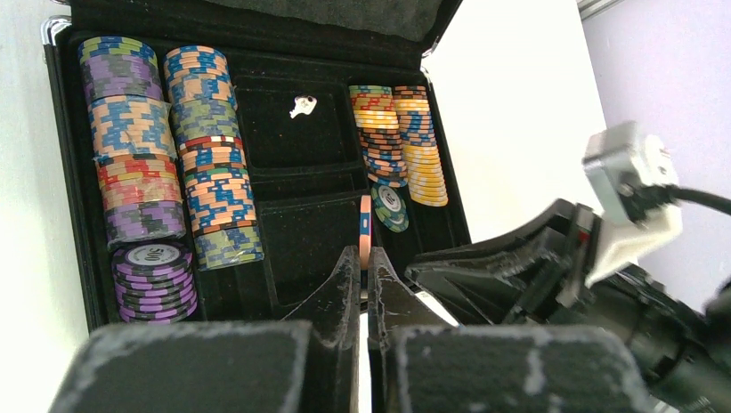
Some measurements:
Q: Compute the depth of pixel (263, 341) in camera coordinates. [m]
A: approximately 0.033 m
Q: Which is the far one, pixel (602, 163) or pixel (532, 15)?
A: pixel (532, 15)
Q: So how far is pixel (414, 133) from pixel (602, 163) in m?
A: approximately 0.193 m
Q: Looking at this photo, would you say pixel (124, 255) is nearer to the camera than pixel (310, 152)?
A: yes
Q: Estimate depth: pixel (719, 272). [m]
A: approximately 0.624 m
